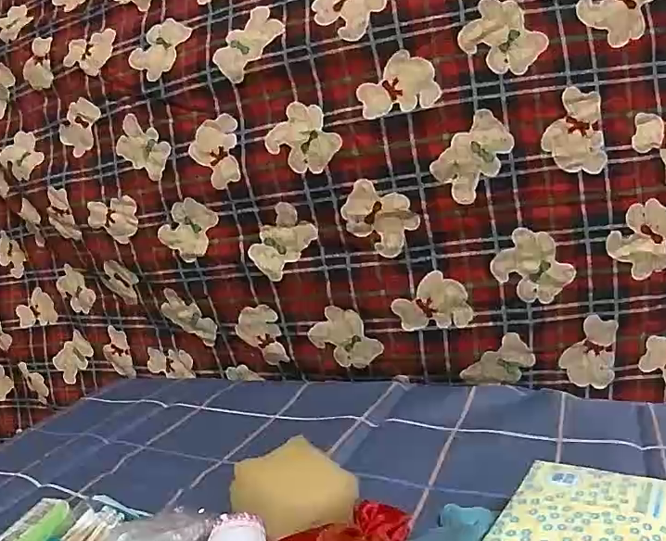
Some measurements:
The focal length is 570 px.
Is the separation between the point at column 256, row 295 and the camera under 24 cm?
no
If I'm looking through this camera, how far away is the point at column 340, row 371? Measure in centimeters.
59.4 cm
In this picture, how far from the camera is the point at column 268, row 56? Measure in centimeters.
52.4 cm
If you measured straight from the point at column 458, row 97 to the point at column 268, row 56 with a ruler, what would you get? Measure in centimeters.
18.1 cm
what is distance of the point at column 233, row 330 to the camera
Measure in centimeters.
62.4 cm
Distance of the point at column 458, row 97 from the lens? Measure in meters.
0.478 m
